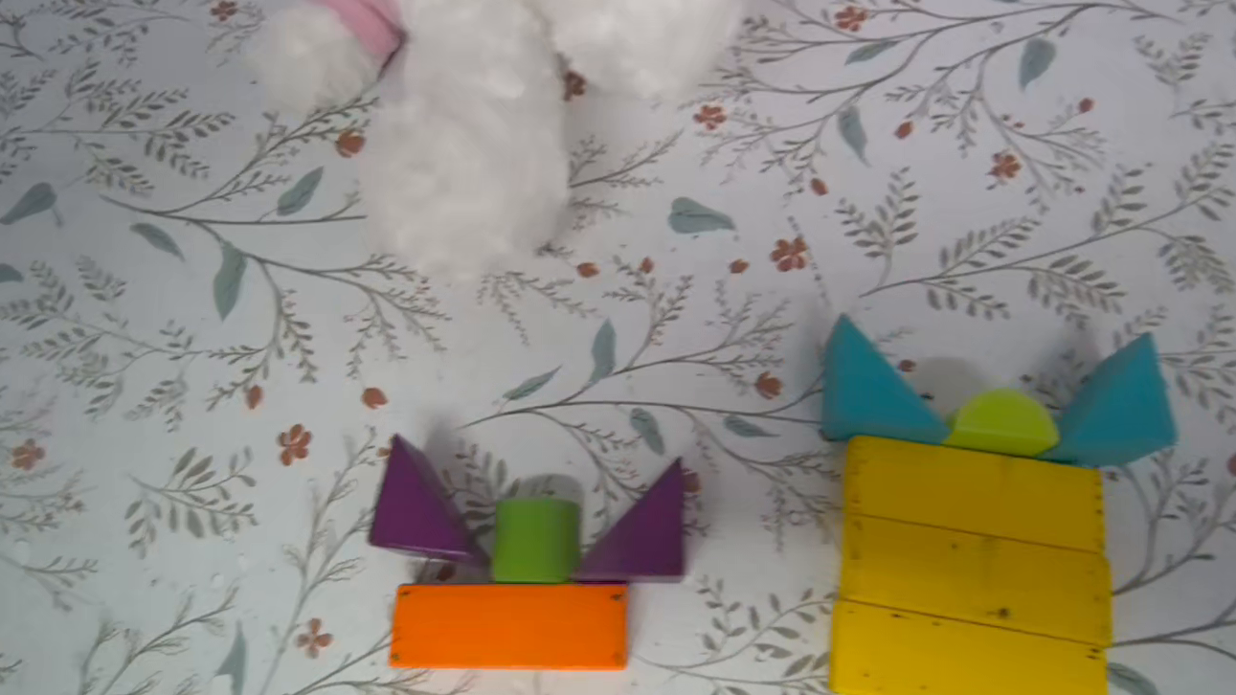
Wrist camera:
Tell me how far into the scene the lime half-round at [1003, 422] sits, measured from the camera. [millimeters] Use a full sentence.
Measured from the camera, the lime half-round at [1003, 422] is 234mm away.
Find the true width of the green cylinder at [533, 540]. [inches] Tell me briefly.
In reality, the green cylinder at [533, 540] is 1.3in wide.
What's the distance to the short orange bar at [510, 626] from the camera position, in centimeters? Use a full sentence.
Looking through the camera, the short orange bar at [510, 626] is about 24.2cm away.
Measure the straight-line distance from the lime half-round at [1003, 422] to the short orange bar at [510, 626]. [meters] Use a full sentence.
The distance separating the lime half-round at [1003, 422] and the short orange bar at [510, 626] is roughly 0.195m.
